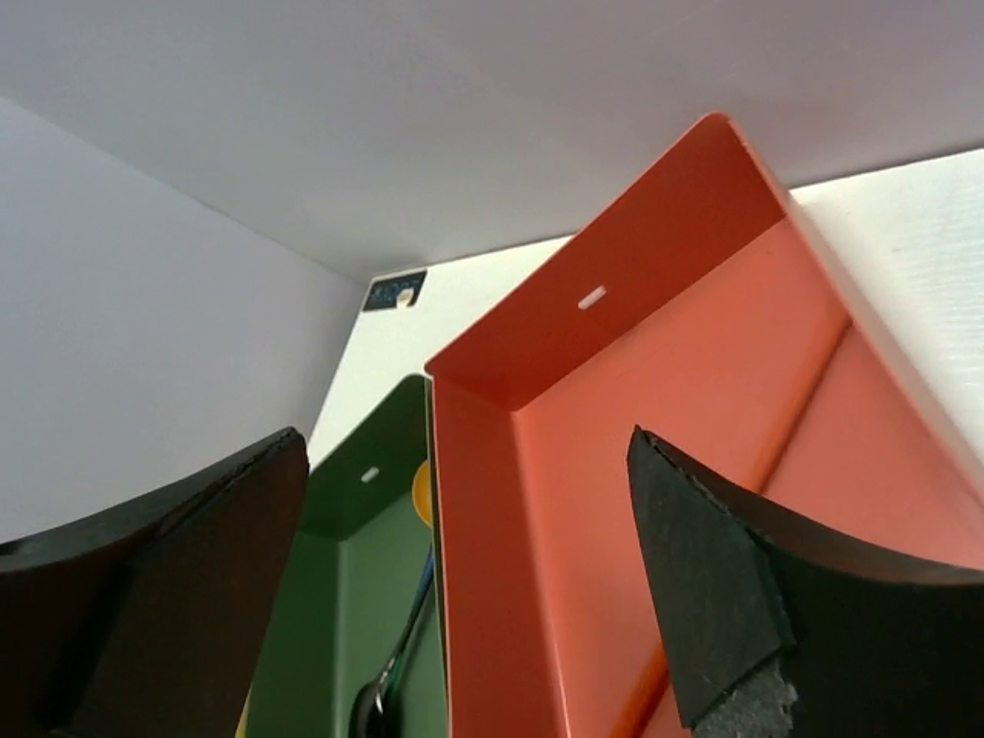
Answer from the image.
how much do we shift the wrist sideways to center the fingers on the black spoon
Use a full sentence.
The lateral shift required before the jaws line up with the black spoon is 6.2 cm to the left.
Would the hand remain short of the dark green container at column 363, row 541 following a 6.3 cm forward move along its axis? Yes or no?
Yes
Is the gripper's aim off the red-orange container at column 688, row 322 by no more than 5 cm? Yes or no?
No
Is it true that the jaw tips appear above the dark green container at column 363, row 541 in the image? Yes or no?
Yes.
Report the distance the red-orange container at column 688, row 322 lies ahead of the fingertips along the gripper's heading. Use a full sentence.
The red-orange container at column 688, row 322 lies ahead of the gripper tips, along the gripper axis, by 11.5 cm.
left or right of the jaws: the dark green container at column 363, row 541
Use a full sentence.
In the photo, the dark green container at column 363, row 541 is found to the left of the gripper.
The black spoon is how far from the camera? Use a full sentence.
The camera sees the black spoon at a depth of 32.6 cm.
